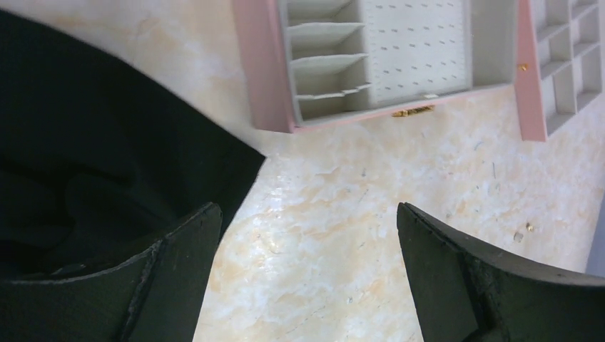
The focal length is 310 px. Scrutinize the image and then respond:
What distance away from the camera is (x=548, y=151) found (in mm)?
488

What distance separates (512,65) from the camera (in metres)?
0.277

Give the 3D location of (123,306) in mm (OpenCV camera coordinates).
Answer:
(-43, 32, 72)

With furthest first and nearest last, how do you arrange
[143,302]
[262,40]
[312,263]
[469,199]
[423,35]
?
1. [469,199]
2. [312,263]
3. [423,35]
4. [262,40]
5. [143,302]

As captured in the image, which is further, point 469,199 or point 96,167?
point 469,199

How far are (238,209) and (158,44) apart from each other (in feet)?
0.456

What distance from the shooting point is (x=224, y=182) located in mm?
251

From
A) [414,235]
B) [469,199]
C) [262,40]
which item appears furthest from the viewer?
[469,199]

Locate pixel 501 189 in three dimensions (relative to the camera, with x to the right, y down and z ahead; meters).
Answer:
(0.283, 0.028, 0.445)

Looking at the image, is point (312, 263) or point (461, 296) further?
point (312, 263)

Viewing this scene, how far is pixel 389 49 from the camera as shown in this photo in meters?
0.225

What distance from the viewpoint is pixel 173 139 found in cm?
23.1

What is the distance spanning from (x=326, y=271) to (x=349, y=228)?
5.1 cm

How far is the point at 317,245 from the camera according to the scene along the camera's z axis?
1.033 feet

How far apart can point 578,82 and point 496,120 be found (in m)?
0.216

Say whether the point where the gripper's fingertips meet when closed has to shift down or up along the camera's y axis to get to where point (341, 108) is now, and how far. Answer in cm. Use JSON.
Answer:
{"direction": "up", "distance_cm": 6.7}

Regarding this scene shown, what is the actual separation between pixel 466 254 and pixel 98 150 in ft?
0.639

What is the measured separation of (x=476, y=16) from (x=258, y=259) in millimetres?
311

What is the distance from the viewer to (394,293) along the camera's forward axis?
379 millimetres

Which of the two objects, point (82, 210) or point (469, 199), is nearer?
point (82, 210)

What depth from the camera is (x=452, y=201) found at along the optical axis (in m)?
0.400

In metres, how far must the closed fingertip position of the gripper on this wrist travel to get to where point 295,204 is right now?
0.147

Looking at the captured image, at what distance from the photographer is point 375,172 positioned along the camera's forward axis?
13.13 inches

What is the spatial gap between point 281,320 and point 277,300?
24 millimetres

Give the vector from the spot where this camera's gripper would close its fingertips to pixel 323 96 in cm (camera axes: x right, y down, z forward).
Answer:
(1.0, -6.8, 5.2)

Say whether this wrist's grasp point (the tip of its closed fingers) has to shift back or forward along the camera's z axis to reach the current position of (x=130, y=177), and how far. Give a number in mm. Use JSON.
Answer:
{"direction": "forward", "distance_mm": 37}

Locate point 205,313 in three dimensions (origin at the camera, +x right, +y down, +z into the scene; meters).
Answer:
(-0.091, 0.127, 0.271)
